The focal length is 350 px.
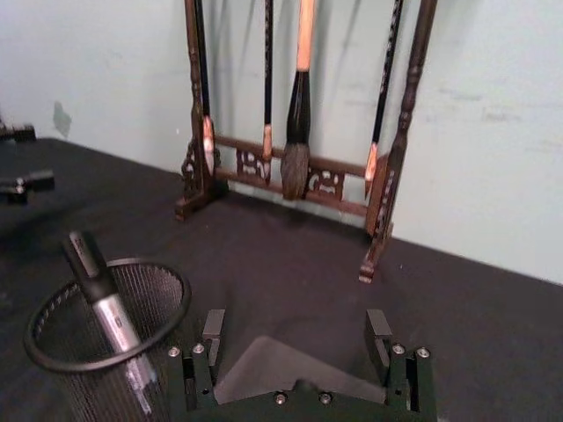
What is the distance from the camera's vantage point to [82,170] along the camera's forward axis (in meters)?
0.597

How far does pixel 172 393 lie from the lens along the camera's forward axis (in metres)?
0.123

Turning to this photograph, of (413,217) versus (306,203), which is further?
(306,203)

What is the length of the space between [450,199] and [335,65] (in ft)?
0.646

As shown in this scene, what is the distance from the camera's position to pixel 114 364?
0.165m

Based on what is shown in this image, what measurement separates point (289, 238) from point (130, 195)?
0.855 ft

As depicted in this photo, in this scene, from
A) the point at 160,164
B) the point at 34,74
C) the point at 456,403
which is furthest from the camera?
the point at 34,74

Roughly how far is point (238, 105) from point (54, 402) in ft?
1.240

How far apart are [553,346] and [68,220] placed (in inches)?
21.65

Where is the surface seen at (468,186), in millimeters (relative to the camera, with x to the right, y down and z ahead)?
(203, -26, 369)

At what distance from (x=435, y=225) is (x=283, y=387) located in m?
0.260

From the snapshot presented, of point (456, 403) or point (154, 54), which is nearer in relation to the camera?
point (456, 403)

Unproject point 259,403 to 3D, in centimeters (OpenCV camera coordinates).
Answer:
(-0.6, 6.2, 11.0)

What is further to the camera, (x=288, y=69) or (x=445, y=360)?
(x=288, y=69)

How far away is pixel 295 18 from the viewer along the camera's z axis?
38.5 cm

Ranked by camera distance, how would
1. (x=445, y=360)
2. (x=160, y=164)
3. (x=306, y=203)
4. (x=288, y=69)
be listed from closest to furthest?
(x=445, y=360), (x=288, y=69), (x=306, y=203), (x=160, y=164)

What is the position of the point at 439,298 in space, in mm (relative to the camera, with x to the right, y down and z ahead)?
(159, 87, 342)

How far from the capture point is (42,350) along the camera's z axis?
17.1 cm

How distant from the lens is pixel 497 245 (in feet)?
1.245

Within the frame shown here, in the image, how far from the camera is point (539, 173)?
1.088ft

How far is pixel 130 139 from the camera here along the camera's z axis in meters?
0.628

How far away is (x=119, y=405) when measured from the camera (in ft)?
0.609

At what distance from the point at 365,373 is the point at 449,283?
0.505ft
